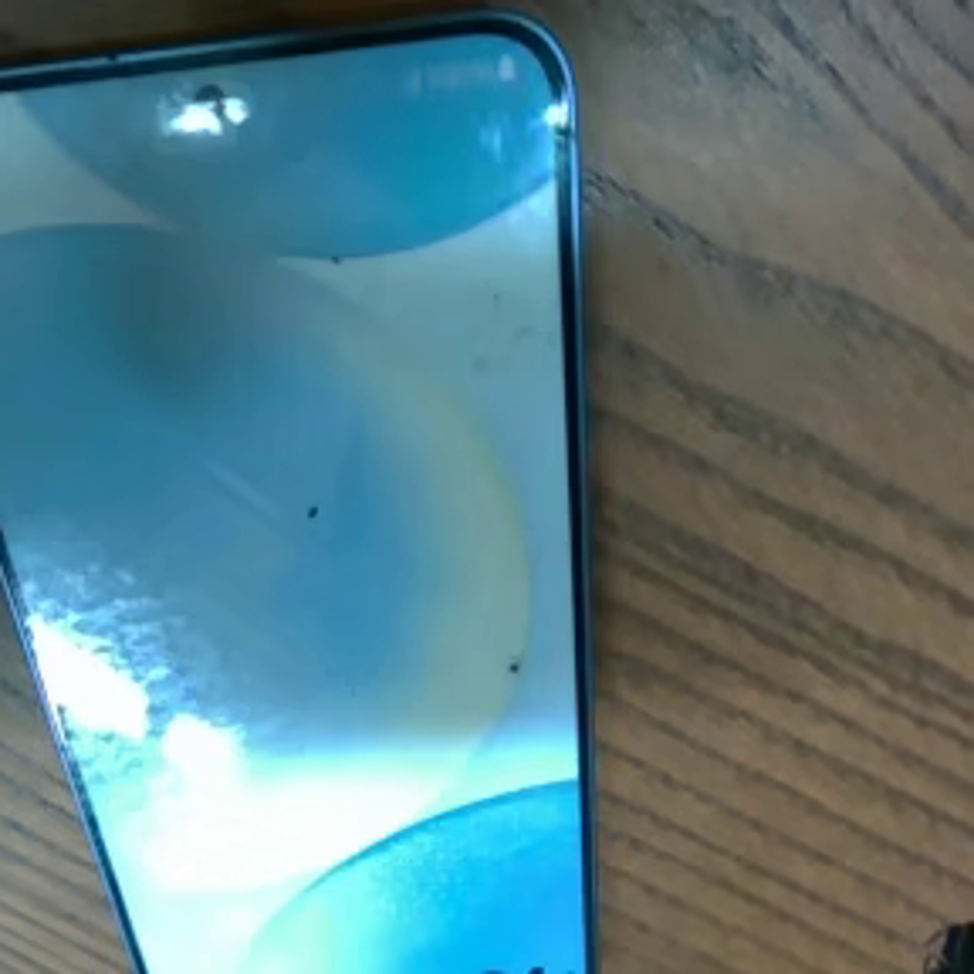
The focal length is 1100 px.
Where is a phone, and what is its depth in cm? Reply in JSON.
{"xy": [235, 235], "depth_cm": 12.0}
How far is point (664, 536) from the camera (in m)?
0.15
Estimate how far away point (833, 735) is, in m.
0.17
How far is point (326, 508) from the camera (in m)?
0.14
